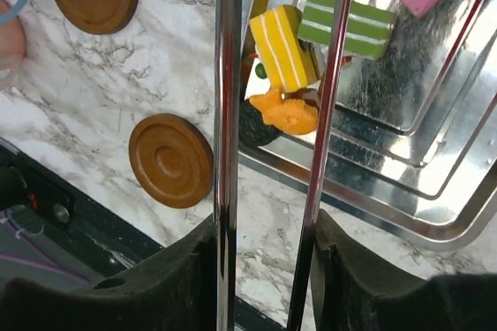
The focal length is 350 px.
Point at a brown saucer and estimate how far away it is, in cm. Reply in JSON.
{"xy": [171, 160], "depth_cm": 38.8}
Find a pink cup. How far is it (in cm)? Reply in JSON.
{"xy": [9, 71], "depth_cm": 41.4}
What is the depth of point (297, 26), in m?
0.271
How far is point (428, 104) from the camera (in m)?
0.277
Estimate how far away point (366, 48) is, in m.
0.251
